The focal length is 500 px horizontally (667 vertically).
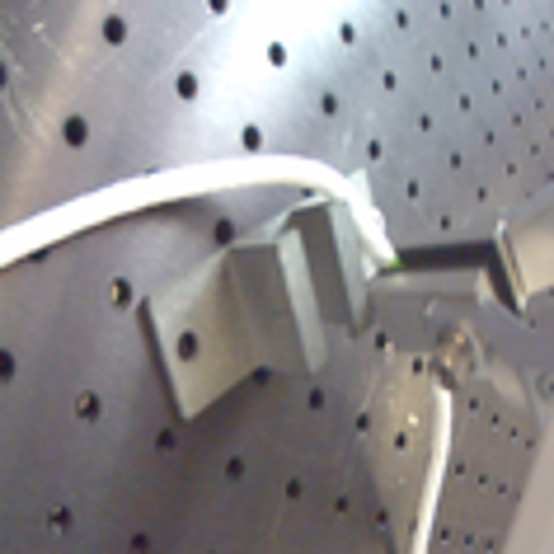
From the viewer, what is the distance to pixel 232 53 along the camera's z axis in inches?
5.86

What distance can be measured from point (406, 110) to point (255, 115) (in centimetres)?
7.4

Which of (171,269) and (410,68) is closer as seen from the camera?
(171,269)

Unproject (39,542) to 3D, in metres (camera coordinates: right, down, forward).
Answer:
(-0.065, 0.054, 0.116)

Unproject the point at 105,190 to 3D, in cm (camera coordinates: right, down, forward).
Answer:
(-4.4, -1.7, 12.2)

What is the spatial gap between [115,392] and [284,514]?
6.9 cm

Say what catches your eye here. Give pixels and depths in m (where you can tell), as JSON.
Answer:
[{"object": "cable", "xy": [129, 208]}, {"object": "grey bracket", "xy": [251, 321], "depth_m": 0.146}]

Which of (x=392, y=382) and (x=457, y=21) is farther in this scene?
(x=457, y=21)

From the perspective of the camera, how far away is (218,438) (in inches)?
5.83

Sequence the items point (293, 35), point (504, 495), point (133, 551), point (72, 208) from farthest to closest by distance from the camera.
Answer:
point (504, 495) > point (293, 35) > point (133, 551) > point (72, 208)

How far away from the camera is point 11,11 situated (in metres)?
0.110

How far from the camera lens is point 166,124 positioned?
137 mm

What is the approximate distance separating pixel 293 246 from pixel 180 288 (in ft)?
0.108

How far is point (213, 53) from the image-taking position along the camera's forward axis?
0.476 feet

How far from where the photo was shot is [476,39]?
0.750 feet

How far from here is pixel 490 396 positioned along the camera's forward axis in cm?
23.9

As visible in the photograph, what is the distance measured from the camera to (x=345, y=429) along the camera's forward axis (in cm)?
17.9

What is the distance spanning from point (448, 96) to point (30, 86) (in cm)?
17.6
